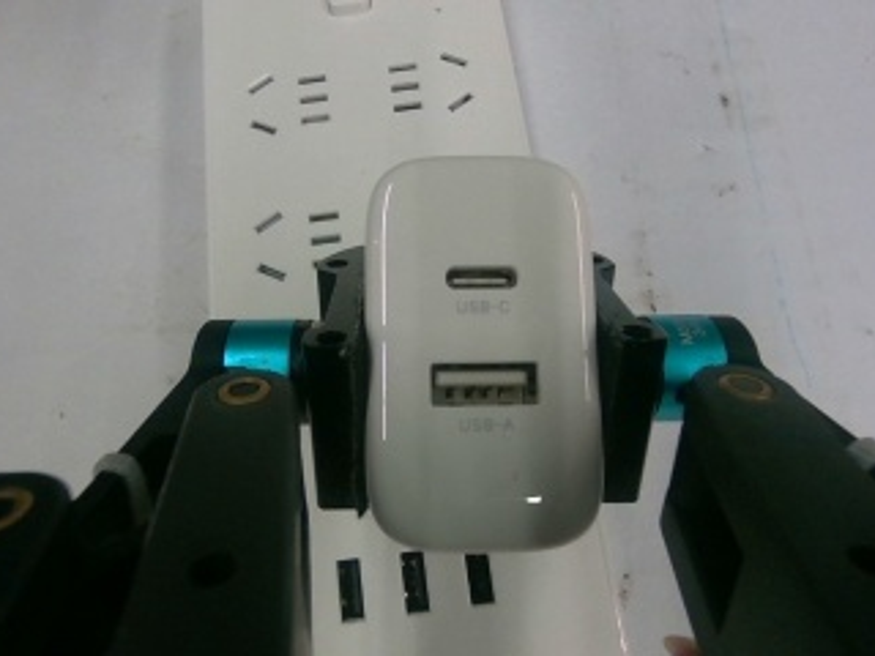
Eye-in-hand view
### In the image, to move the charger to the white power strip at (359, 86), is the direction down or up?
up

### Is the charger positioned nearer to the camera than the white power strip, or farther away from it? Answer with closer or farther.
closer

### is a 7 centimeters opening between the fingers wide enough for the charger?
yes

